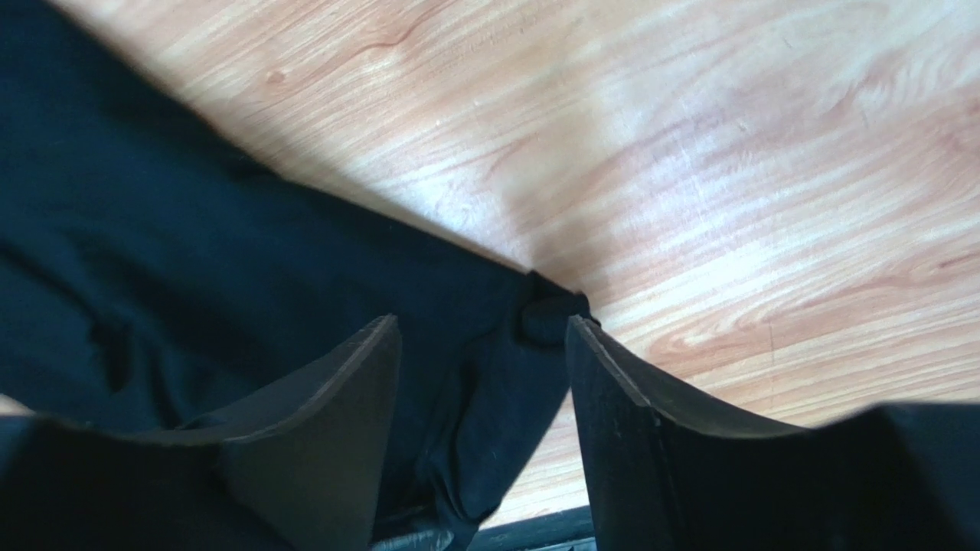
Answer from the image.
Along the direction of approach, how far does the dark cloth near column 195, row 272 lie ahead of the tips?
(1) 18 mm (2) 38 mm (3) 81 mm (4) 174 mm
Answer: (3) 81 mm
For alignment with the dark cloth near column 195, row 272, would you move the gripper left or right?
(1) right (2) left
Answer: (2) left
